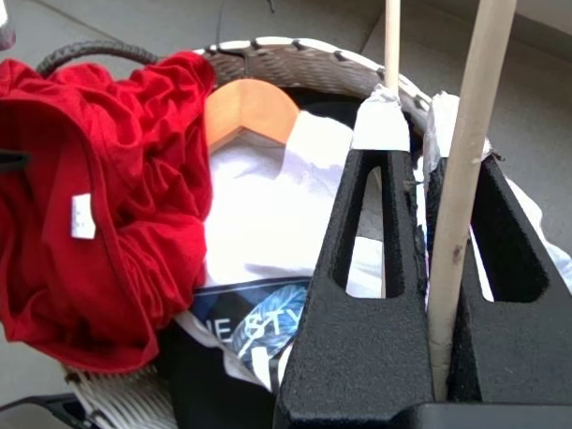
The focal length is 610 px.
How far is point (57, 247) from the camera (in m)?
0.387
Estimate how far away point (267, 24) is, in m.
0.879
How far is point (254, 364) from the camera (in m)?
0.422
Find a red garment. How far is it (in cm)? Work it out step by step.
Pixel: (83, 294)
Edge pixels: (78, 65), (78, 367)
Size in the image = 367 - 65 = 302 px
Actual size: about 21.2 cm
Distance = focal length * actual size / size in the image = 610 * 21.2 / 302 = 42.8 cm
